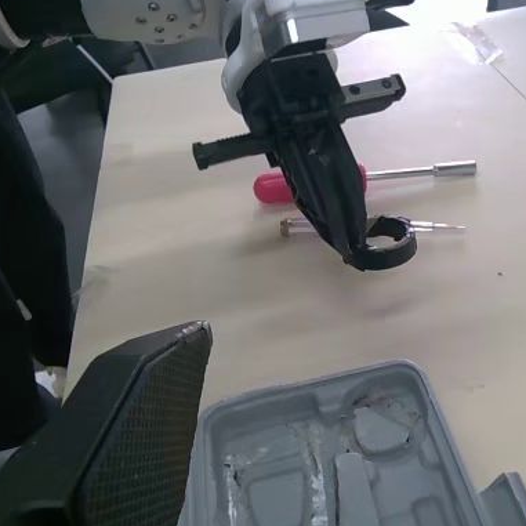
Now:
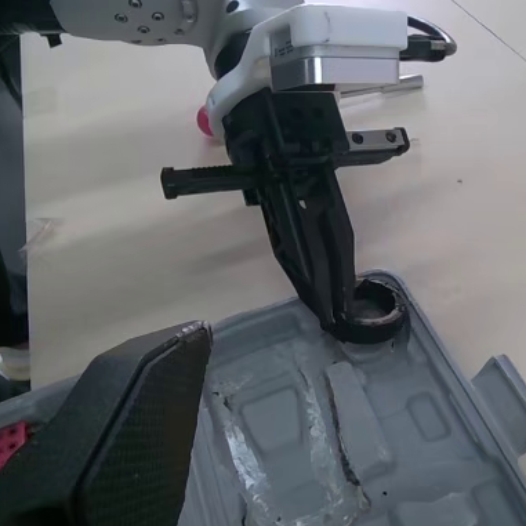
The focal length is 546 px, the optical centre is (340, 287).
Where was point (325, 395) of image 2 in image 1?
[331, 484]
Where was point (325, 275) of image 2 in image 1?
moved
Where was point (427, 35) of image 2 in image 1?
moved
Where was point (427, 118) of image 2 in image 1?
[477, 206]
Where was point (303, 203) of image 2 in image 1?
moved
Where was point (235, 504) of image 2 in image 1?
out of view
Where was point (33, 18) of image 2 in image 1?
moved
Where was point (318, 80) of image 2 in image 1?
moved
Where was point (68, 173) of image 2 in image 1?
[130, 224]
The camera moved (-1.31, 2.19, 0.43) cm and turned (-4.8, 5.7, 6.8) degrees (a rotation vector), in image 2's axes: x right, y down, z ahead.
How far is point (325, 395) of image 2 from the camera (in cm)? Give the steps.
In image 1: (331, 484)
Lens distortion: small
Corrected for the turn = (331, 484) rotated by (4.8, -5.7, -6.8) degrees = (298, 437)
Disparity in y = 437 - 395 = 42 px
Pixels from centre = 437 - 287 = 150 px
Depth = (focal length × move down - pixels from centre × move ahead) / disparity = (546 × 2.19 - 150 × 0.43) / 42 = (1195.74 - 64.5) / 42 = 1131.24 / 42 = 26.9 cm
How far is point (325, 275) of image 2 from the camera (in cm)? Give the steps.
In image 1: it moved, so can't triangulate
Estimated depth ≈ 25.4 cm
